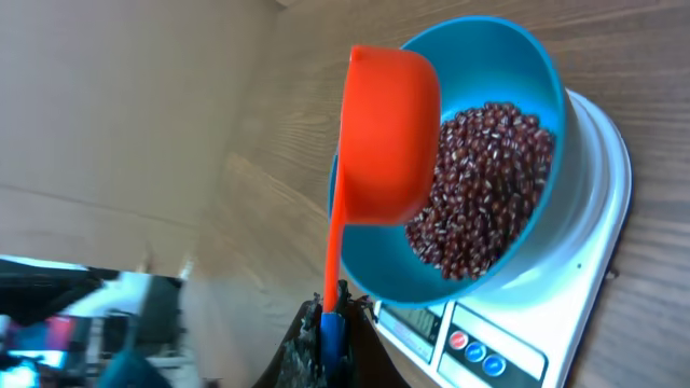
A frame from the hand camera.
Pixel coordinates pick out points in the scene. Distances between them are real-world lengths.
1. Any idea how far the point at (494,350) is from the point at (184,102)?
around 80.1 centimetres
2. Any idea how far the point at (416,88) is from the point at (109,31)?
around 80.1 centimetres
3. Any idea how far the point at (376,60) is from the point at (639,248)?
around 18.7 centimetres
4. Please compare the point at (639,248) and the point at (376,60) and say which is nearer to the camera.
the point at (376,60)
